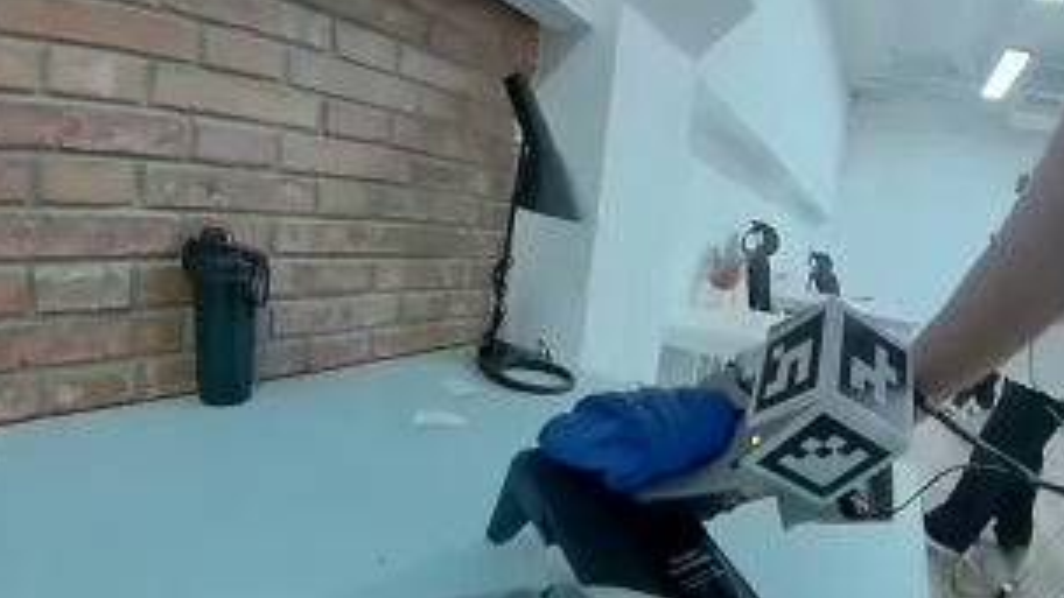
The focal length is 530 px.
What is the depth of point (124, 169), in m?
0.50
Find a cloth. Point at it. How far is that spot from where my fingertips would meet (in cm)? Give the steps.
Where the fingertips would meet: at (576, 563), depth ≈ 11.0 cm
Cloth: at (652, 435), depth ≈ 33.9 cm
Ahead = object depth - fingertip depth = 33.9 - 11.0 = 22.9 cm
Right of the fingertips ≈ 6.6 cm
Down from the fingertips ≈ 2.2 cm
Distance = √(ahead² + right² + down²) = √(22.9² + 6.6² + 2.2²) = 23.9 cm
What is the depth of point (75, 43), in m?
0.42
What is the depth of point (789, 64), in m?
2.41
